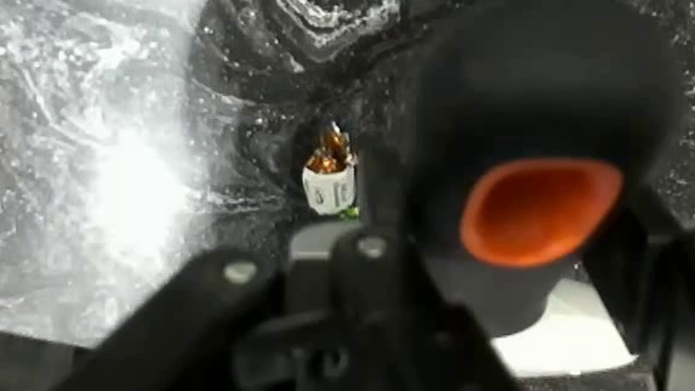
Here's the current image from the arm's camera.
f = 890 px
1. The spot at pixel 415,193 vs the spot at pixel 86,249: is the first one nearer the camera? Return a boolean.
true
2. Depth estimate for the spot at pixel 478,169, please. Give it in cm.
13.7 centimetres
3. Is the spot at pixel 36,220 more in the foreground than the spot at pixel 605,112? Return a boolean.
false
